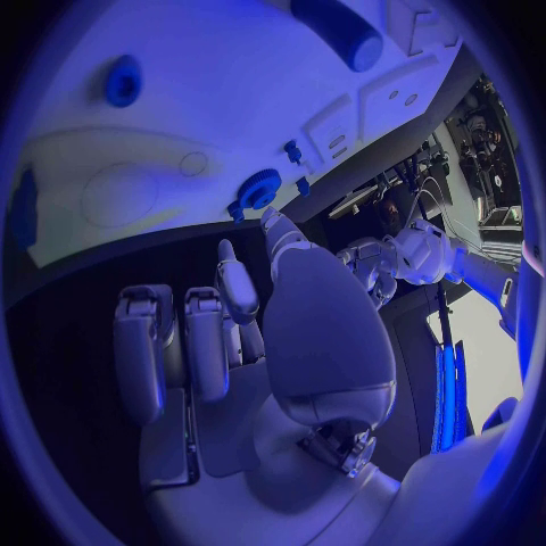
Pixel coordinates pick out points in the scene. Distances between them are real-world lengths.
Euclidean distance the spot at 311,118 to the spot at 192,206 - 6 inches
Euclidean distance the spot at 296,107 to the spot at 323,149 - 3 inches
Euclidean distance the spot at 179,131 to the spot at 280,142 - 4 inches
the spot at 192,206 camera distance - 6 inches
the spot at 311,118 observed depth - 5 inches
lens-to-spot at 280,142 distance - 5 inches
